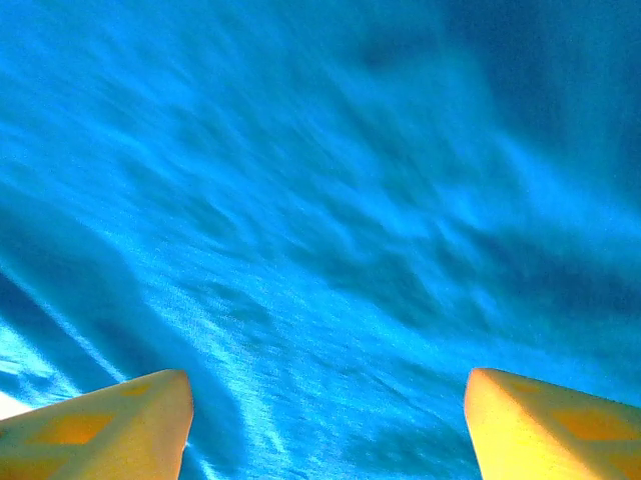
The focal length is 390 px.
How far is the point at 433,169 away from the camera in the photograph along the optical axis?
0.329 feet

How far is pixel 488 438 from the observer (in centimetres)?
8.2

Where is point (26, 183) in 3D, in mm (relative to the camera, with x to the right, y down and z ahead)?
(-126, -26, 165)

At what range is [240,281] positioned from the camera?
5.64 inches

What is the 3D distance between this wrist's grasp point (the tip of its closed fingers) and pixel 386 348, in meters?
0.043

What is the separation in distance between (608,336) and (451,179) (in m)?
0.058

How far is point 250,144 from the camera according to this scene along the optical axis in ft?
0.387

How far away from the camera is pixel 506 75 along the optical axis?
86mm

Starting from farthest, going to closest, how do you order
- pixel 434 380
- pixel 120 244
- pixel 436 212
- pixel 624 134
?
pixel 120 244
pixel 434 380
pixel 436 212
pixel 624 134

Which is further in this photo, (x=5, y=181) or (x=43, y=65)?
(x=5, y=181)

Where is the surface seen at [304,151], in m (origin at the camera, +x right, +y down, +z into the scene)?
(-0.005, -0.026, 0.112)

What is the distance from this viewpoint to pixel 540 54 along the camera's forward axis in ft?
0.271

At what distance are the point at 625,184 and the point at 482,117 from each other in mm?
34

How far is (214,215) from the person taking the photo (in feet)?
0.443

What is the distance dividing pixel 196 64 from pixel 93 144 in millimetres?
57

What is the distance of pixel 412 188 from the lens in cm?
10.5

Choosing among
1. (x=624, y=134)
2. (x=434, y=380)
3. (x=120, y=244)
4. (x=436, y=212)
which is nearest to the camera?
(x=624, y=134)

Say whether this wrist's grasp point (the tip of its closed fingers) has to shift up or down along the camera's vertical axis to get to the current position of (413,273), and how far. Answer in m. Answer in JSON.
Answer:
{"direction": "up", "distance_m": 0.026}

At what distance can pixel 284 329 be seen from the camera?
0.474ft

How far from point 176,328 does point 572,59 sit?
0.534 feet

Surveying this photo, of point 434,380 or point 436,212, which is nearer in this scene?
point 436,212

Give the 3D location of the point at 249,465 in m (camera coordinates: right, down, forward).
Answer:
(-0.035, 0.108, 0.190)

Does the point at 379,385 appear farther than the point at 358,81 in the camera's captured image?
Yes

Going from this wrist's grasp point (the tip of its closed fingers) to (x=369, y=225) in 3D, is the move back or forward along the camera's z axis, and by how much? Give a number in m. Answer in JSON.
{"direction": "forward", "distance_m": 0.022}

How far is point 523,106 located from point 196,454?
0.708 ft

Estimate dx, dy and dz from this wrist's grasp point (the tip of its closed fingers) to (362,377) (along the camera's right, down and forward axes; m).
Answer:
(0.013, 0.013, 0.047)

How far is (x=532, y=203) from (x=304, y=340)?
0.288ft
